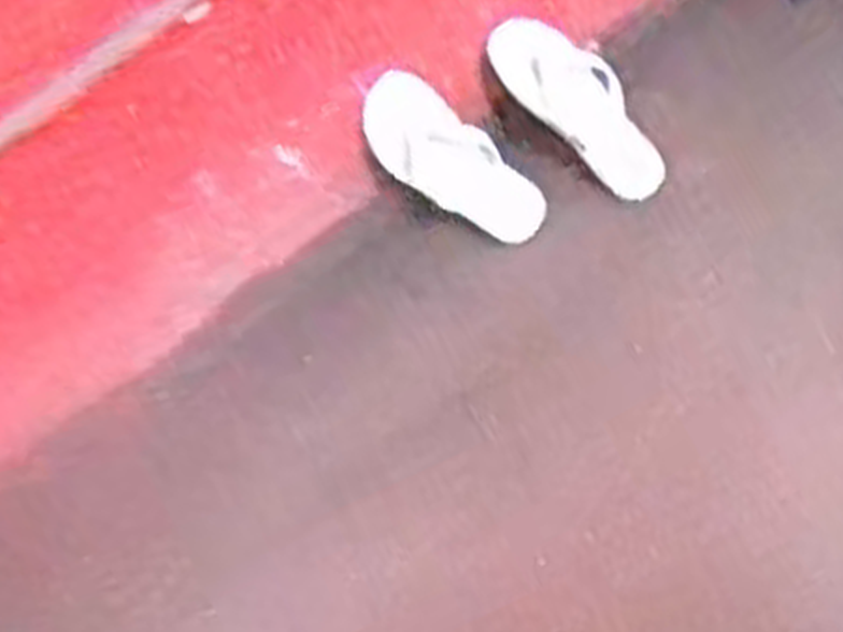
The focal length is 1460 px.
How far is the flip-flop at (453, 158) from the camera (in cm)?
164.6
